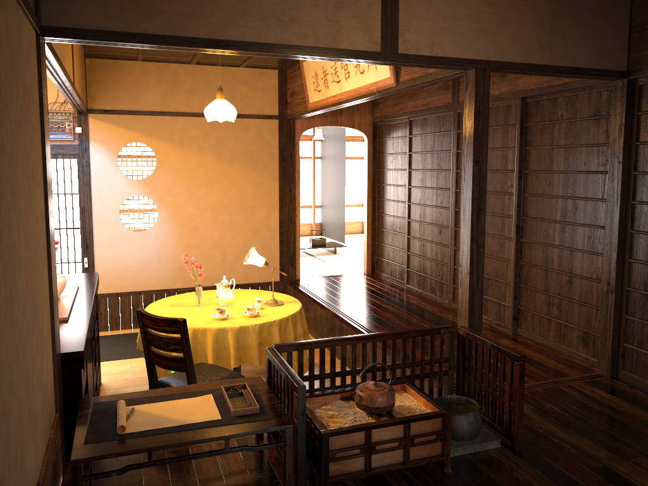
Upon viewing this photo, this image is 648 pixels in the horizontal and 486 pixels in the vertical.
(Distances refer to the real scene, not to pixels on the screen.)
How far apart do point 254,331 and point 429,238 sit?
2590mm

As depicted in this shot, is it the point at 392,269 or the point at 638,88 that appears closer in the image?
the point at 638,88

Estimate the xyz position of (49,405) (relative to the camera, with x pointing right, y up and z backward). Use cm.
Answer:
(-116, -75, -237)

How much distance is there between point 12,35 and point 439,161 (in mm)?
4567

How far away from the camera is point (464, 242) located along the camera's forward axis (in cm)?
339

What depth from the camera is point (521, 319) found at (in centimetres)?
478

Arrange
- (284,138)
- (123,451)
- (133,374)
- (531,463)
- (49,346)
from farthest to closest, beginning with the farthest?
1. (284,138)
2. (133,374)
3. (531,463)
4. (49,346)
5. (123,451)

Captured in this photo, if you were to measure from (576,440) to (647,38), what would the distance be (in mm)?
2456

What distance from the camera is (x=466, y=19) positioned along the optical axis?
10.5 ft

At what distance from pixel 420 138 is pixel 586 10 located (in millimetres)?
2793

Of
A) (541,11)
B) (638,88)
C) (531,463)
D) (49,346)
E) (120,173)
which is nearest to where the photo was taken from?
(49,346)

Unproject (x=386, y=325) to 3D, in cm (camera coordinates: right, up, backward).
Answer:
(57, -90, -509)

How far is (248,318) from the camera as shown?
14.4ft

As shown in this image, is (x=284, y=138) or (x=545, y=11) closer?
(x=545, y=11)

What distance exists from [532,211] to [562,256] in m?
0.48

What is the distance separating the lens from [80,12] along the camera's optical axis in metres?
2.52

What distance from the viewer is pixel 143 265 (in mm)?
6469

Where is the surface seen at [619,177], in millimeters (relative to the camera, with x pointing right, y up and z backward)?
(1951, 326, -3708)

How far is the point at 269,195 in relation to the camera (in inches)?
271

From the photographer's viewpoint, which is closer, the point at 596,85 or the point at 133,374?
the point at 596,85

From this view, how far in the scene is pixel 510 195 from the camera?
4775mm

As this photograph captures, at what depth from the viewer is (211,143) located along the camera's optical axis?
6.59m

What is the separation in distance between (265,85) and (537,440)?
16.6 ft
